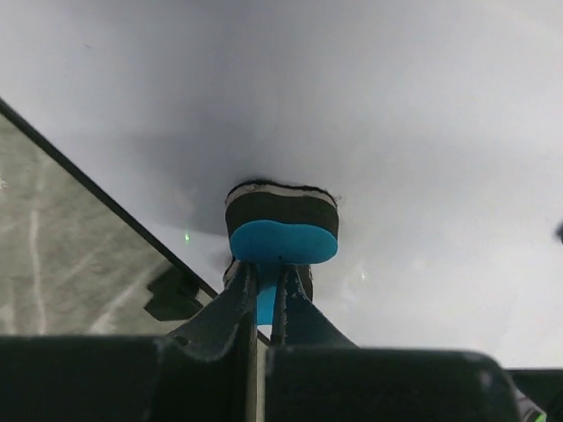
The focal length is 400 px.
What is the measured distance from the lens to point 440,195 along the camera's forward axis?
12.4 centimetres

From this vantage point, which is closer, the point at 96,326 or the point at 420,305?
the point at 420,305

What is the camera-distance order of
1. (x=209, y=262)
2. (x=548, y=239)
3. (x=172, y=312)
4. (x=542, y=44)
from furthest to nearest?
1. (x=172, y=312)
2. (x=209, y=262)
3. (x=548, y=239)
4. (x=542, y=44)

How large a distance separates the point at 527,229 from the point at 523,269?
0.069 feet

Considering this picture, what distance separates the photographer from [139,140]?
12.8cm

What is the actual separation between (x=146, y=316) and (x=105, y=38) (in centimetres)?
15.7

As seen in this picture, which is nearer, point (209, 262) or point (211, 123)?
point (211, 123)

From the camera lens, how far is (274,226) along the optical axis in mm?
124

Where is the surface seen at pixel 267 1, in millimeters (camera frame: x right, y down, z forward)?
(-3, -47, 90)

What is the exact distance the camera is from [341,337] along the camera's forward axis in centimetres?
7.8

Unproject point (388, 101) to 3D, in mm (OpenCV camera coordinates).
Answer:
(28, -28, 103)

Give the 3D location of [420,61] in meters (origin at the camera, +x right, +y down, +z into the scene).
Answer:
(0.033, -0.035, 0.094)

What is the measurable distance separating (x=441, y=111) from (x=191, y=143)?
0.073 meters

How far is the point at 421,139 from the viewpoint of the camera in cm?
11.0

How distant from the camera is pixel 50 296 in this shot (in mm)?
188

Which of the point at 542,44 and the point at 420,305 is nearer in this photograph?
the point at 542,44

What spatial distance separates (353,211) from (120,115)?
0.261 ft

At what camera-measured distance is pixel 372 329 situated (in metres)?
0.184

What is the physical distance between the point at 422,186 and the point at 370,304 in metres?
0.068

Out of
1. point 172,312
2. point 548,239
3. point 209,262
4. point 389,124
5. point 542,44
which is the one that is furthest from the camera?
point 172,312

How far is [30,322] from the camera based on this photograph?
189 mm

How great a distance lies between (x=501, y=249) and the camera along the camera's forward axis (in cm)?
13.7

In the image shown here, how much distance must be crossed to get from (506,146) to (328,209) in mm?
54
